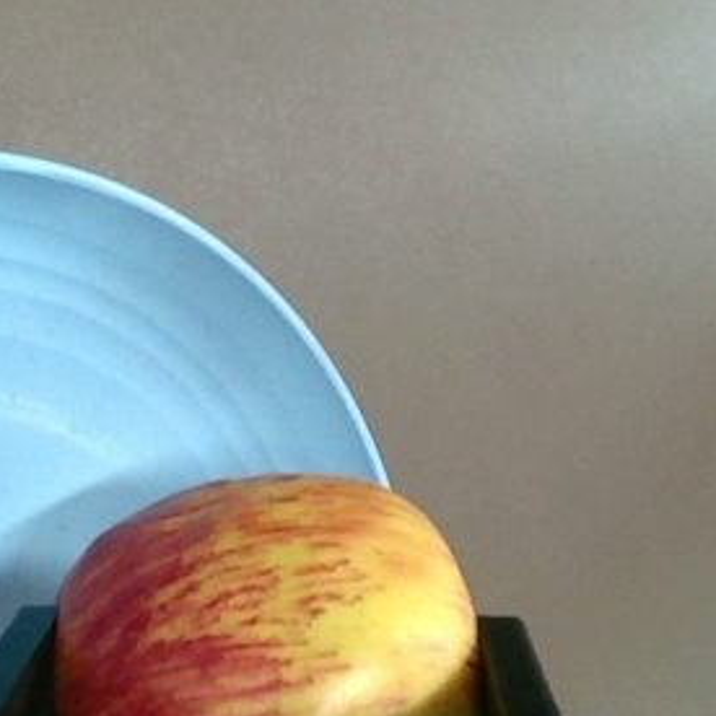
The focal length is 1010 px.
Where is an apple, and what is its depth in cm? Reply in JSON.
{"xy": [268, 670], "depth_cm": 12.5}
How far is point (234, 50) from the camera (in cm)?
25.4
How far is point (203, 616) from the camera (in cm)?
13.0
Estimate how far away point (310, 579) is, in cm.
13.3
